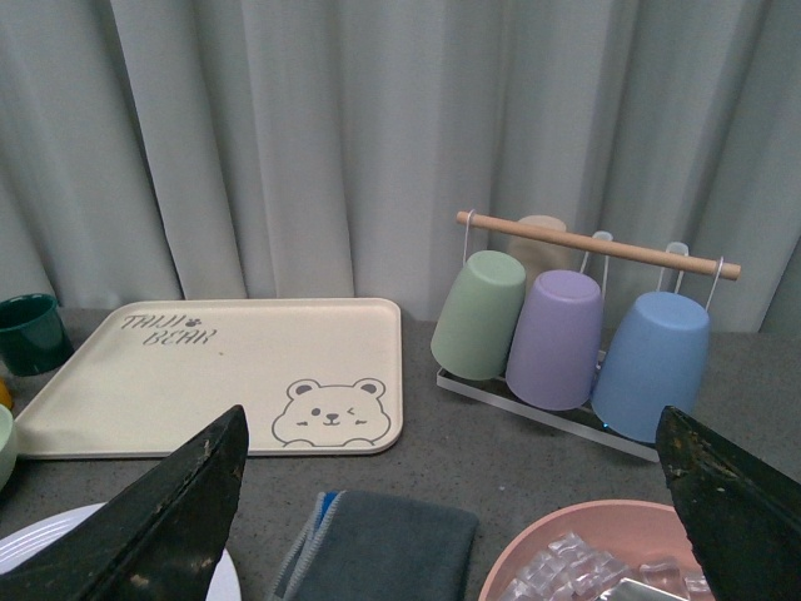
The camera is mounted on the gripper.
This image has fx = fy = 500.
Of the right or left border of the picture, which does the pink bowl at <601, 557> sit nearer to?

Right

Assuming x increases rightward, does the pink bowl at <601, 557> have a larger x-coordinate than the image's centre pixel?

Yes

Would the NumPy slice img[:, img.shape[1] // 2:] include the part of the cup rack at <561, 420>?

Yes

